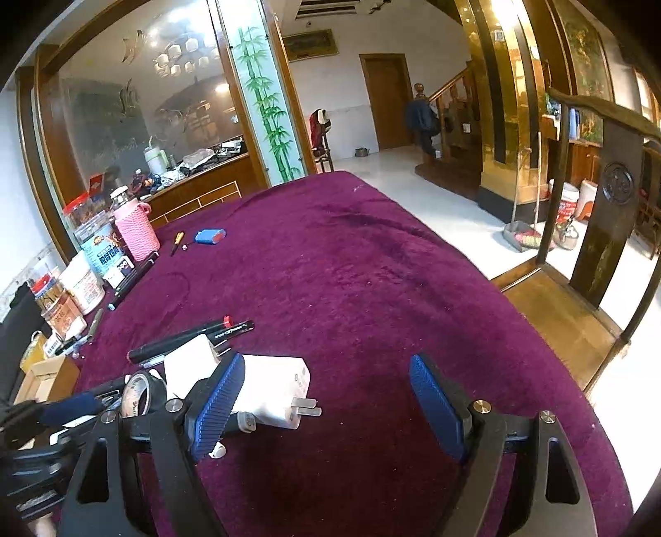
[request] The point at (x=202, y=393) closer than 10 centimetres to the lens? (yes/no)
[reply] Yes.
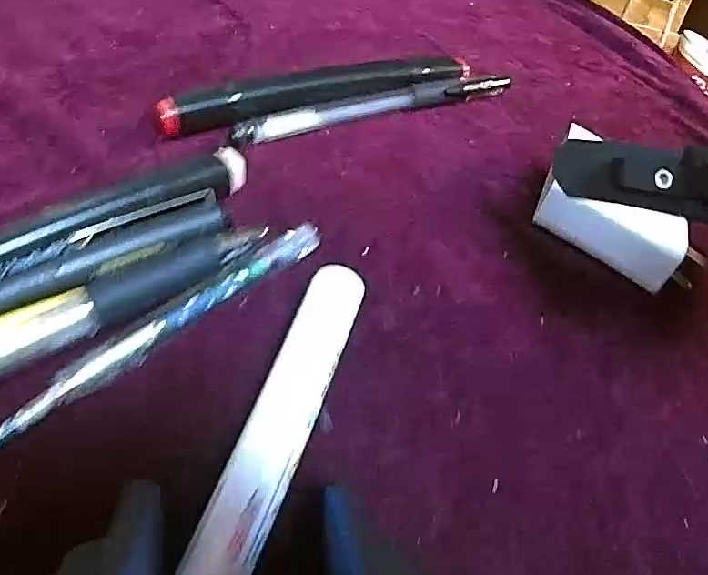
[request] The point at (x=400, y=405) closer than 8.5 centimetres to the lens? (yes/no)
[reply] No.
